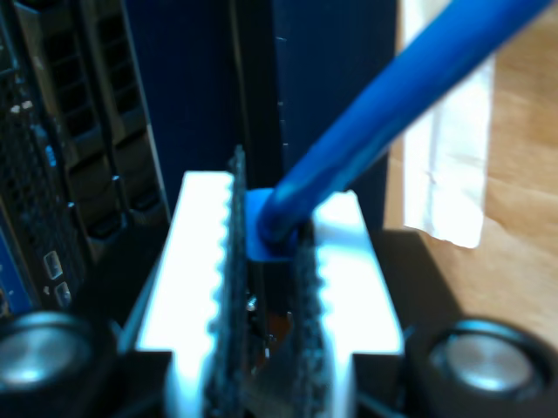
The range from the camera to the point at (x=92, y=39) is 23.7 cm.
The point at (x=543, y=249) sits 29.9 cm from the camera.
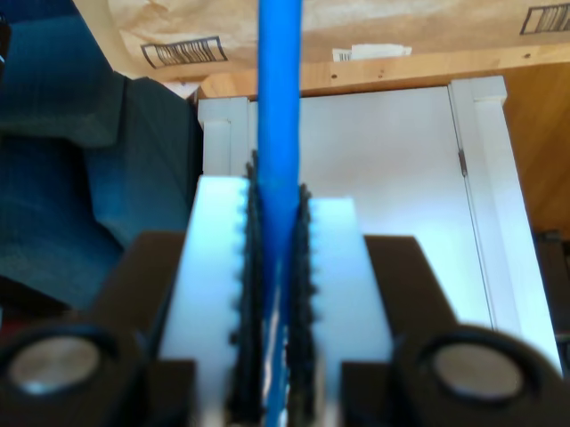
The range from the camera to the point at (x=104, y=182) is 117.9 cm.
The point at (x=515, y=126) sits 231.4 cm from the camera.
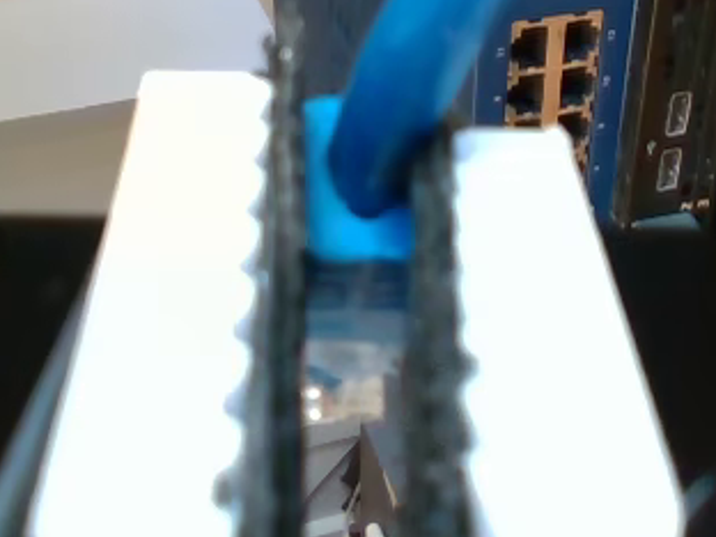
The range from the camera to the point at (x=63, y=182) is 299.2 cm.
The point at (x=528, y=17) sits 35.0 cm from the camera.
